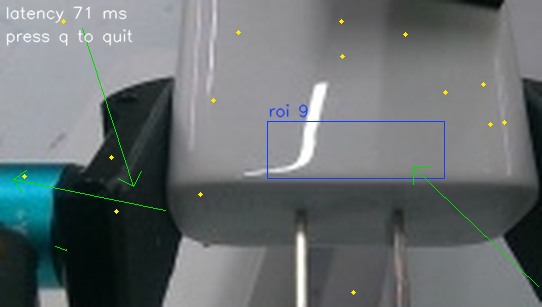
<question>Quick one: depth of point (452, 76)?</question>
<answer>around 92 mm</answer>
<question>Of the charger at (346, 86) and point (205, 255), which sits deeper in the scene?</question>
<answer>point (205, 255)</answer>
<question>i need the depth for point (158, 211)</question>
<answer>around 88 mm</answer>
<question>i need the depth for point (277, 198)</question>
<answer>around 89 mm</answer>
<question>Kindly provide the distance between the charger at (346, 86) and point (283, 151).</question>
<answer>around 13 mm</answer>
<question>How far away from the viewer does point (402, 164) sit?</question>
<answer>around 87 mm</answer>
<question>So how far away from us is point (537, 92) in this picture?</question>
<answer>around 97 mm</answer>
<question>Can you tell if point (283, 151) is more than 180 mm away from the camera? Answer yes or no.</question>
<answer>no</answer>
